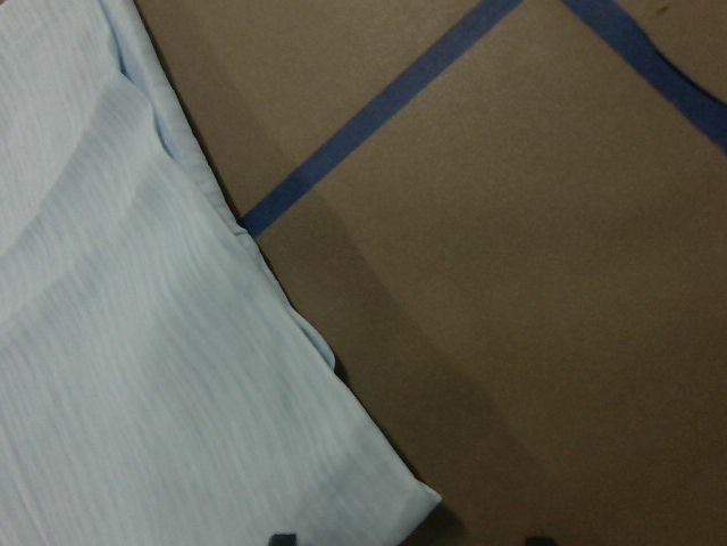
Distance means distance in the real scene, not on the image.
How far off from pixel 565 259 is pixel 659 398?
0.04 metres

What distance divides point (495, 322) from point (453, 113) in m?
0.07

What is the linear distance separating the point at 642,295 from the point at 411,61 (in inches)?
4.13

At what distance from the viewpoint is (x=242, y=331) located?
180 mm

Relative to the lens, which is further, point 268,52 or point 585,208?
point 268,52

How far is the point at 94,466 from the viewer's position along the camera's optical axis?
0.20 meters

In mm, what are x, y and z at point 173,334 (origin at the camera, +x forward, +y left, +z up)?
(188, 69, -23)

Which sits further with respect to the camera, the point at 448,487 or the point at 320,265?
the point at 320,265

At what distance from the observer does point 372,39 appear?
187 millimetres

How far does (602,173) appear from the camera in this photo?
0.499 ft

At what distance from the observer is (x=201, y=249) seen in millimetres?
182

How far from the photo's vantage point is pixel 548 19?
16.5cm

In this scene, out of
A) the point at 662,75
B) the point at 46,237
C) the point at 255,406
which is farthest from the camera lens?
the point at 46,237

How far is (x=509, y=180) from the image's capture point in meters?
0.16

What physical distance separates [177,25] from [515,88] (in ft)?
0.48

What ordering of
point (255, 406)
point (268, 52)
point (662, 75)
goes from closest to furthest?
1. point (662, 75)
2. point (255, 406)
3. point (268, 52)

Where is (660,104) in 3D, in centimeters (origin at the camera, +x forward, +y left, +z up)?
(14.9, -8.4, 4.8)

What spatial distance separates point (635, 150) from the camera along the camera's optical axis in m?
0.15

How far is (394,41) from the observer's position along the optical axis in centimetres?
18.3

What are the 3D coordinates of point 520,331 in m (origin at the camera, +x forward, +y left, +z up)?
(0.154, -0.046, -0.018)

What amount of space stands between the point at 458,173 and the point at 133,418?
148mm

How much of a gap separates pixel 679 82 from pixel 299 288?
0.13 m

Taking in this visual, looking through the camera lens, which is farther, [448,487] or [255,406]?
[255,406]
